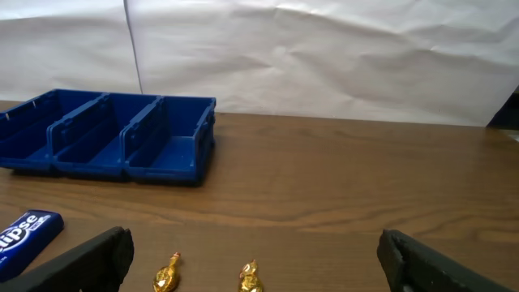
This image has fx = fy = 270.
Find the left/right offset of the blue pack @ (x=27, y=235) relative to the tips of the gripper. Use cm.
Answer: left 23.3 centimeters
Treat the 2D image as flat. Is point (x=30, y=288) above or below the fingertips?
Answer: below
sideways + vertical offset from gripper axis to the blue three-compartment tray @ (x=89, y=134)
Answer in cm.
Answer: left 27.2 centimeters, down 10.4 centimeters
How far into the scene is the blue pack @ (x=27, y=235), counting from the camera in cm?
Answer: roughly 26.5 centimeters
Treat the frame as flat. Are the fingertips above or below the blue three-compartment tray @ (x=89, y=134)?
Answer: below
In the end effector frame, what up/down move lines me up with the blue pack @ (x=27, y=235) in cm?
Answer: down 12.8 centimeters
